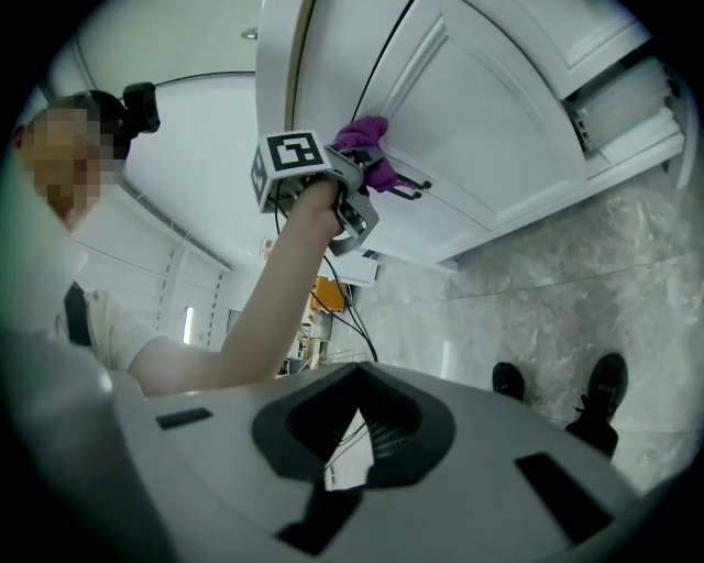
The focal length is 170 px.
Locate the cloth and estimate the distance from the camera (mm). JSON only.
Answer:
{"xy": [363, 138], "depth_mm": 195}

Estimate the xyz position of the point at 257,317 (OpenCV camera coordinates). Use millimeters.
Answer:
(-105, 40, 162)

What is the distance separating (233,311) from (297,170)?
4762 mm

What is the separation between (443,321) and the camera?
0.75m

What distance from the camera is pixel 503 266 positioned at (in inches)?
19.65

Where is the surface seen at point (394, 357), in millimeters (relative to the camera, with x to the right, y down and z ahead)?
(270, 539, 1081)

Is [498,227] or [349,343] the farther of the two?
[349,343]

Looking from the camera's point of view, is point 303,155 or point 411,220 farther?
point 411,220

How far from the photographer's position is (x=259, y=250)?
56.16 inches

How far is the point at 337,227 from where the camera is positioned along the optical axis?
7.98 inches

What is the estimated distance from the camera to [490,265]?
1.820 ft

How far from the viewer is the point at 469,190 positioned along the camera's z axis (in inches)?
11.15

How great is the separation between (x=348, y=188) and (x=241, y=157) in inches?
40.03

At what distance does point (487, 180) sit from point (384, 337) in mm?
1217

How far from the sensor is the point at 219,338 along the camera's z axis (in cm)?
347.8

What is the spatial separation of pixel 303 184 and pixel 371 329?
1505mm

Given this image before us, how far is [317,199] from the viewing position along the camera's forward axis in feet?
0.60

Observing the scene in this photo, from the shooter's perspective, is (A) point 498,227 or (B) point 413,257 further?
(B) point 413,257
